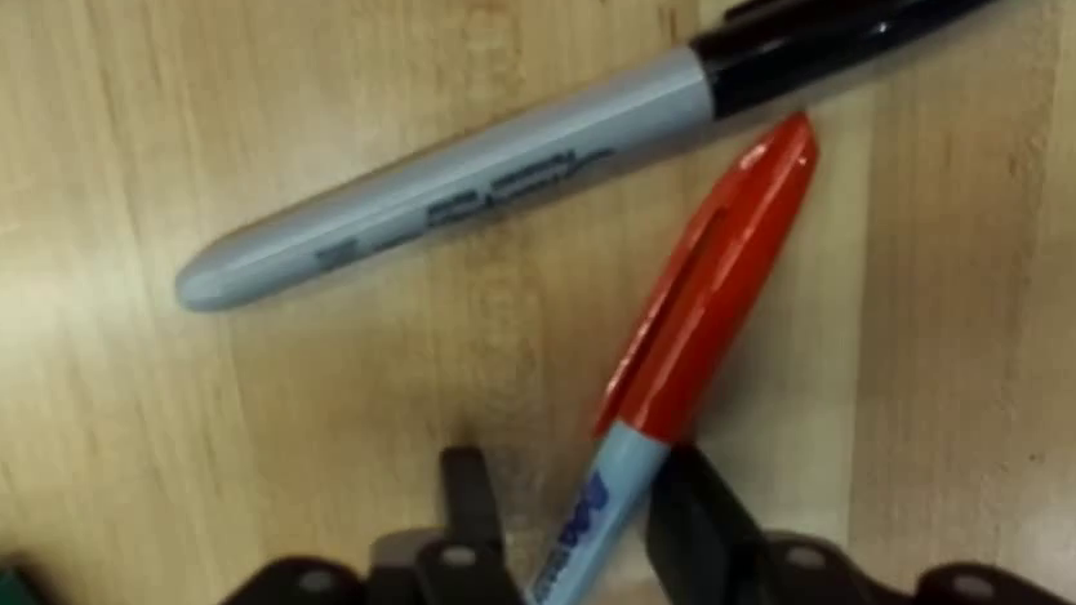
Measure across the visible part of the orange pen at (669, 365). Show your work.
Real size ≈ 1.4 cm
Endpoints: (630, 346), (708, 385)
Size in pixels = √((708 − 630)² + (385 − 346)²) = 87 px
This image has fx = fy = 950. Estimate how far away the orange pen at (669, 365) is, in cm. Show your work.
Distance = focal length × real size ÷ size in pixels = 950 × 1.4 ÷ 87 = 15.3 cm
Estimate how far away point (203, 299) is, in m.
0.150
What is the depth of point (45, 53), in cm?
14.5
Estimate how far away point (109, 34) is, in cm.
14.4
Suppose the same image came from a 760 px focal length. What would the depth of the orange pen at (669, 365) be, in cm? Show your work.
Distance = focal length × real size ÷ size in pixels = 760 × 1.4 ÷ 87 = 12.2 cm
